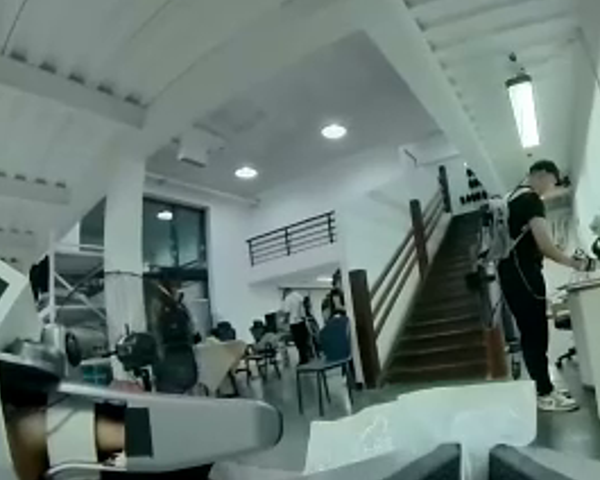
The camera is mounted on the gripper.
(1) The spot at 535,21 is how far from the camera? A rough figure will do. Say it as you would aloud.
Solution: one hundred eighty centimetres
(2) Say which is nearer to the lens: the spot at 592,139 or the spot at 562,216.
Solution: the spot at 592,139
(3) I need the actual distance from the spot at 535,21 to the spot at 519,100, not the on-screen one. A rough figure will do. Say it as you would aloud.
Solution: sixty centimetres
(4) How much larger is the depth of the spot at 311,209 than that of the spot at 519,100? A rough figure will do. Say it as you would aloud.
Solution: three hundred two centimetres
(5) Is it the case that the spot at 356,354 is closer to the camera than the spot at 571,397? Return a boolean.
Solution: false
